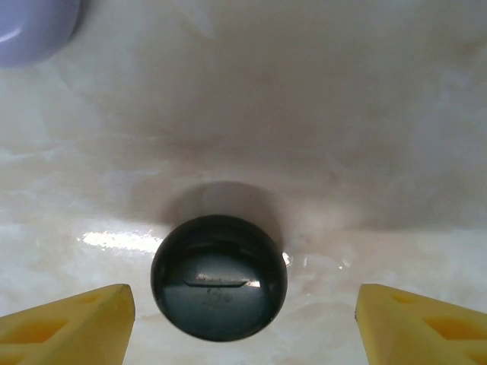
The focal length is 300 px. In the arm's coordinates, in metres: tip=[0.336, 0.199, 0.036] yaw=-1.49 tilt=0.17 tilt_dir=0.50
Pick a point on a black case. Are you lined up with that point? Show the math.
Black case: at (219, 275)
Going straight down, the gripper lands at: (246, 284)
Error right in the picture ~ -0.009 m
Error up in the picture ~ 0.004 m
Picture right, in the arm's axes = (cos(yaw), sin(yaw)) = (cos(-1.49), sin(-1.49)) = (0.081, -0.997)
Picture up, in the arm's axes = (-sin(yaw), cos(yaw)) = (0.997, 0.081)
Move = error right * picture right + error up * picture up = -0.009 * (0.081, -0.997) + 0.004 * (0.997, 0.081) = (0.003, 0.009) m
Target = tip + move = (0.336, 0.199) + (0.003, 0.009) = (0.339, 0.208) m
Distance to move = sqrt(0.003**2 + 0.009**2) = 0.009 m
Lined up (within 0.02 m)? 0.009 < 0.02, so yes
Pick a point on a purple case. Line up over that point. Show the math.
Purple case: at (34, 26)
Going straight down, the gripper lands at: (246, 284)
Error right in the picture ~ -0.057 m
Error up in the picture ~ 0.079 m
Picture right, in the arm's axes = (cos(yaw), sin(yaw)) = (cos(-1.49), sin(-1.49)) = (0.081, -0.997)
Picture up, in the arm's axes = (-sin(yaw), cos(yaw)) = (0.997, 0.081)
Move = error right * picture right + error up * picture up = -0.057 * (0.081, -0.997) + 0.079 * (0.997, 0.081) = (0.074, 0.063) m
Target = tip + move = (0.336, 0.199) + (0.074, 0.063) = (0.410, 0.262) m
Distance to move = sqrt(0.074**2 + 0.063**2) = 0.097 m
Already lined up (within 0.02 m)? 0.097 >= 0.02, so no
